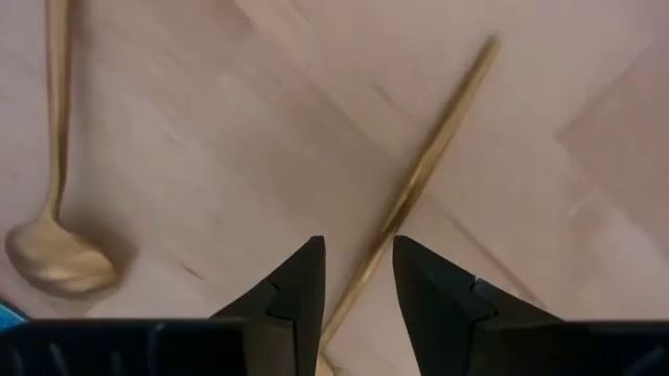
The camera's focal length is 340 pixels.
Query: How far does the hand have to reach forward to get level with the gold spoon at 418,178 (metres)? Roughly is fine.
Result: 0.02 metres
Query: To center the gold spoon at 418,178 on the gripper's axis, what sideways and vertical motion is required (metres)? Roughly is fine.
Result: 0.02 metres to the right / 0.02 metres up
